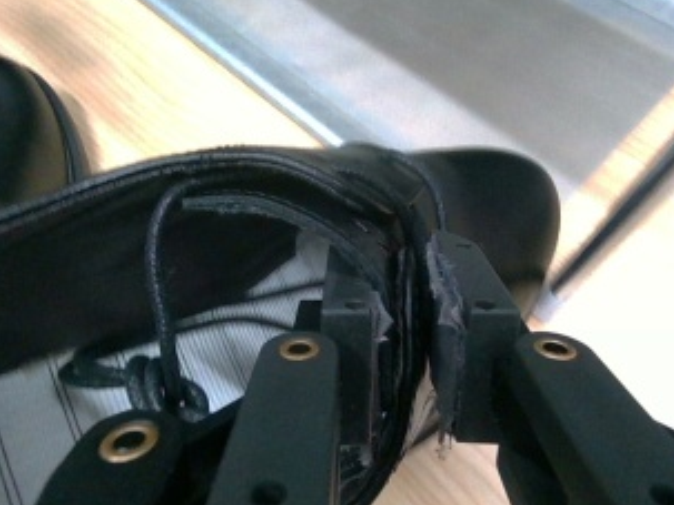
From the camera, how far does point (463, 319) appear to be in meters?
0.08

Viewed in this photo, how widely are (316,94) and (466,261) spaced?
0.782 ft

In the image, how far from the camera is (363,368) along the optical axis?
0.258 feet

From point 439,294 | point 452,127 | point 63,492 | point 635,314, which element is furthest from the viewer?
point 452,127

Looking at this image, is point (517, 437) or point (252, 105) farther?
point (252, 105)

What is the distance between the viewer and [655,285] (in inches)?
9.60

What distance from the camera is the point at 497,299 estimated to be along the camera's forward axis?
7.9 cm

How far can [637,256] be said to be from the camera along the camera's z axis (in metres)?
0.25

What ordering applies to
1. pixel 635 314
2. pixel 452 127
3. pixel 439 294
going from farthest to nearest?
pixel 452 127 > pixel 635 314 > pixel 439 294

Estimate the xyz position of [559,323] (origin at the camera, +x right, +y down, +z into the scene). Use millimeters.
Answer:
(110, 35, 235)

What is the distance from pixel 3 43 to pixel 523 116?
34.9cm

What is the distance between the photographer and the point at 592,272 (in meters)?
0.24

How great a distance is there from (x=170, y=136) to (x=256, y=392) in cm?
26.1

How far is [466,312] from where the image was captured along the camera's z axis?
0.255 feet

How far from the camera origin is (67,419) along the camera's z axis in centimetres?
20.4

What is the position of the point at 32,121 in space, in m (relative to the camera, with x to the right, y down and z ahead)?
(-0.160, -0.069, 0.258)

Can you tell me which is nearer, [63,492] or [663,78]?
[63,492]

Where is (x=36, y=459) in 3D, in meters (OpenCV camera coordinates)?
(-0.122, 0.084, 0.198)

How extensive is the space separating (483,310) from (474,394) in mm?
14

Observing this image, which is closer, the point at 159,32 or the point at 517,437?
the point at 517,437

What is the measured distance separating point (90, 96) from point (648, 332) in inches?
13.67

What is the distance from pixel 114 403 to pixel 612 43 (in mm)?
370

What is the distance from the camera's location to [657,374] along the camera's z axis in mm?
223
